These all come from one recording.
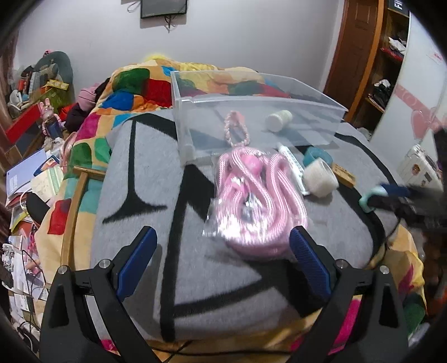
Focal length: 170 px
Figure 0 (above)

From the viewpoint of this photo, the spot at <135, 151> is 20 centimeters away.
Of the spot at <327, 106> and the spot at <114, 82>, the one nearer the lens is the spot at <327, 106>.
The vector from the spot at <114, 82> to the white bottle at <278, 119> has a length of 67 centimeters.
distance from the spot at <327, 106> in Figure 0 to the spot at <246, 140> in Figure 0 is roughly 13 centimeters
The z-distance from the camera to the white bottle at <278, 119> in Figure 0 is 19 centimeters.
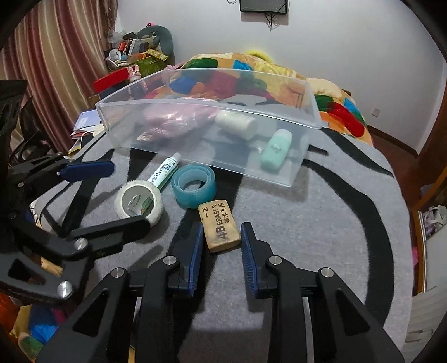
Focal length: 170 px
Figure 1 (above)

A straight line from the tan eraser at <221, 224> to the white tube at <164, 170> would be 8 centimeters long.
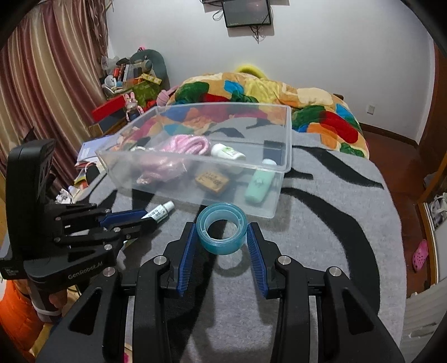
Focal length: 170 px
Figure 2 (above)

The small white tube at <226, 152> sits 22 centimeters from the camera.
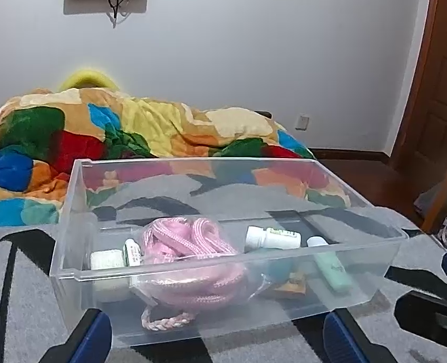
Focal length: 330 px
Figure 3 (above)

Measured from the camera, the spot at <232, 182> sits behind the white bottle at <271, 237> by 6 centimeters.
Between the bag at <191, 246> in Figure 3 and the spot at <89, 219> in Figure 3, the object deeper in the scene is the spot at <89, 219> in Figure 3.
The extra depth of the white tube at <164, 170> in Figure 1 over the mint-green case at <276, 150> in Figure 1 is 3 centimeters.
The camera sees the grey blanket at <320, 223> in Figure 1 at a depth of 13 centimeters.
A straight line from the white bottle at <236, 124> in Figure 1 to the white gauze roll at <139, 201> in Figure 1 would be 10 centimeters long.
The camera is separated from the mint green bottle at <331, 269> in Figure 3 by 21 centimeters.
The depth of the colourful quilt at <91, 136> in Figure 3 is 70 centimeters.
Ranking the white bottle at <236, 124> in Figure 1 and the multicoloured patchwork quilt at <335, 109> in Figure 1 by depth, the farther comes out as the multicoloured patchwork quilt.
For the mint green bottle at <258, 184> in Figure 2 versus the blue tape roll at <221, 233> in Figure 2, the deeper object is the blue tape roll.
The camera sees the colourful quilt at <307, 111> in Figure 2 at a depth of 58 centimeters.
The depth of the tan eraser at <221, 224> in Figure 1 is 12 centimeters.
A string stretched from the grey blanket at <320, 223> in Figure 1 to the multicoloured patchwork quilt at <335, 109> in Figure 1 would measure 56 centimeters.
